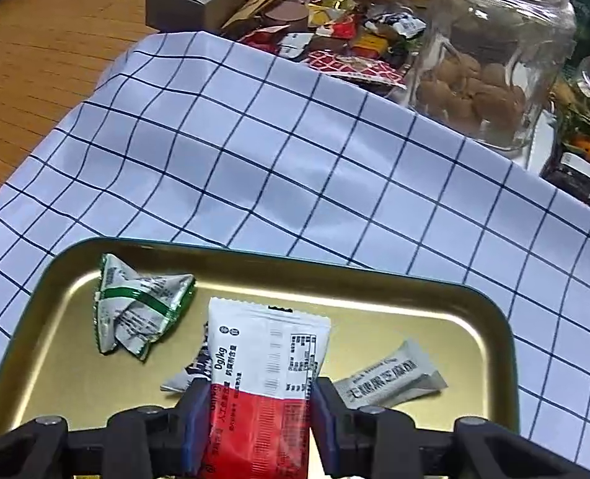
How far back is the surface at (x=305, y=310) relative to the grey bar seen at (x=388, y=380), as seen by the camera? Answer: around 4.8 cm
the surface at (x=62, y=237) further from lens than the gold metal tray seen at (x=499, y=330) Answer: yes
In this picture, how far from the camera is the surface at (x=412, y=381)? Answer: around 25.1 cm
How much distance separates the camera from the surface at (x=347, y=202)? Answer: around 33.8 cm
